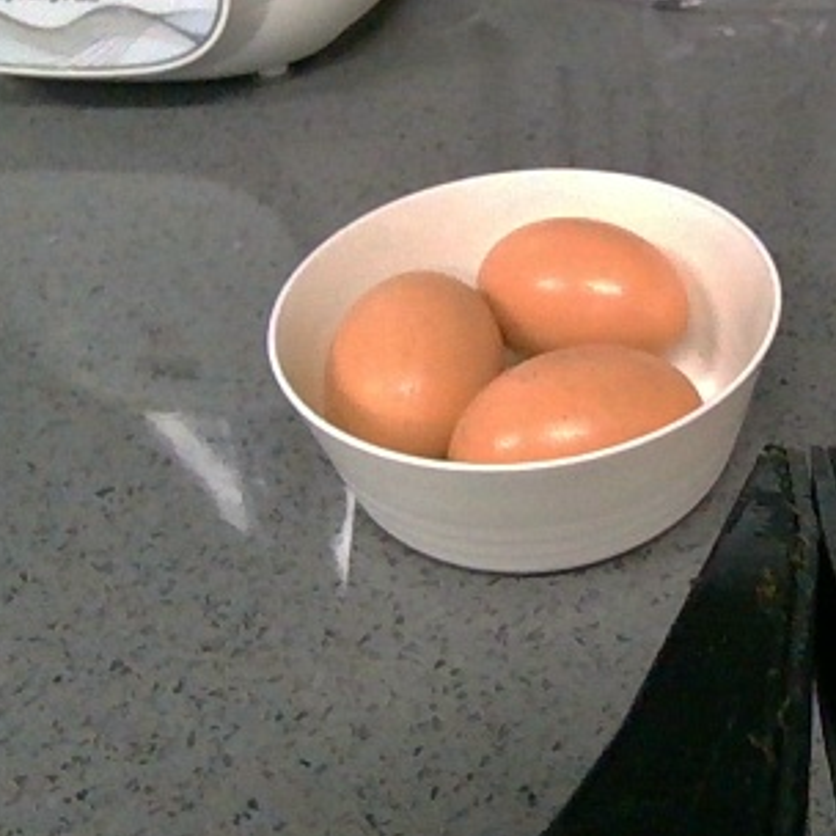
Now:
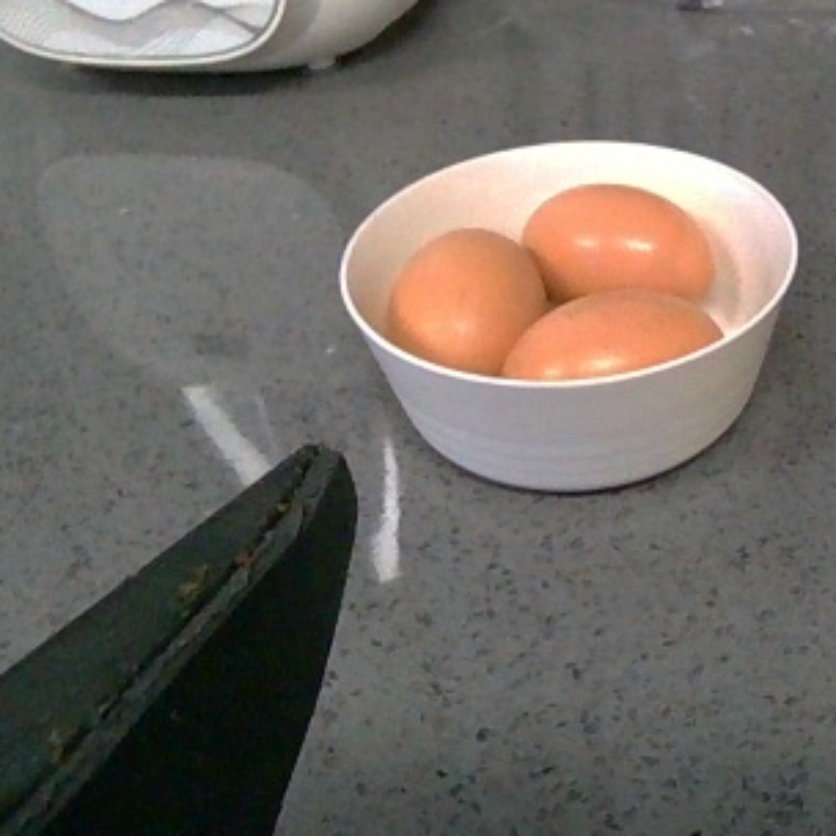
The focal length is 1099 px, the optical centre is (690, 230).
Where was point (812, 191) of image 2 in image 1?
[797, 213]
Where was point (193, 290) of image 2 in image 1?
[122, 330]
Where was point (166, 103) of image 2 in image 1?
[105, 115]
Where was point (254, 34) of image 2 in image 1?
[196, 42]
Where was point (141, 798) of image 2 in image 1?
on the gripper
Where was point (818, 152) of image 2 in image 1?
[803, 168]
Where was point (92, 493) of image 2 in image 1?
out of view
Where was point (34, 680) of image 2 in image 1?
on the gripper
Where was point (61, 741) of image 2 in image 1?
on the gripper
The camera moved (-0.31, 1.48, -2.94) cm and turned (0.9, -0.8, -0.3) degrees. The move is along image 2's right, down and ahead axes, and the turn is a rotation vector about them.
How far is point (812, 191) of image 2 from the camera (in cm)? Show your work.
In image 1: (797, 213)
Lens distortion: small
With the camera's turn undone = (797, 213) rotated by (-0.9, 0.8, 0.3) degrees = (813, 231)
Disparity in y = 231 − 191 = 40 px
Pixels from centre = 231 − 230 = 1 px
Depth = (focal length × move down − pixels from centre × move ahead) ÷ disparity = (1099 × 1.48 − 1 × (-2.94)) ÷ 40 = (1626.52 − (-2.94)) ÷ 40 = 1629.46 ÷ 40 = 40.7 cm
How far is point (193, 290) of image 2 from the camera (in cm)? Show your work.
In image 1: (122, 330)
Lens distortion: small
With the camera's turn undone = (122, 330) rotated by (-0.9, 0.8, 0.3) degrees = (140, 344)
Disparity in y = 344 − 290 = 54 px
Pixels from centre = 344 − 230 = 114 px
Depth = (focal length × move down − pixels from centre × move ahead) ÷ disparity = (1099 × 1.48 − 114 × (-2.94)) ÷ 54 = (1626.52 − (-335.16)) ÷ 54 = 1961.68 ÷ 54 = 36.3 cm
